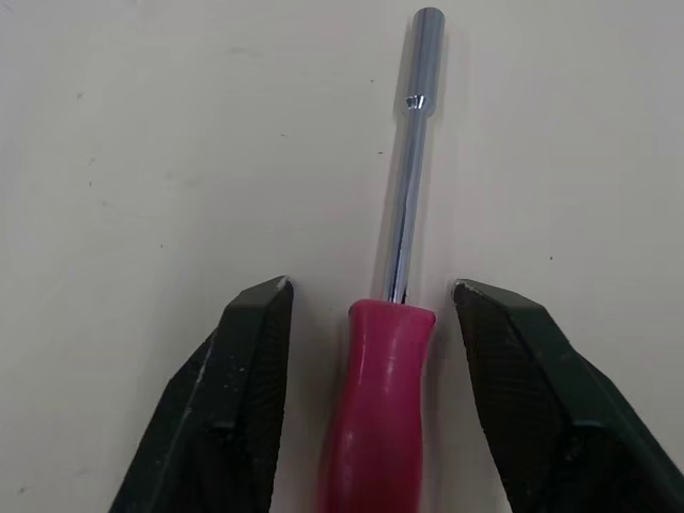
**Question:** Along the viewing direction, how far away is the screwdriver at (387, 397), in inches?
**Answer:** 3.3 in

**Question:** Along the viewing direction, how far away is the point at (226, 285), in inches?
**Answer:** 4.1 in

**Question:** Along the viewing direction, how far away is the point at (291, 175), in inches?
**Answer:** 4.4 in

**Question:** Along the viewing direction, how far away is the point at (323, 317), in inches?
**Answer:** 4.0 in

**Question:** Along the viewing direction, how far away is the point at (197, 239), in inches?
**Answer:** 4.2 in

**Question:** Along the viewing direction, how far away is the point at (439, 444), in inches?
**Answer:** 3.8 in

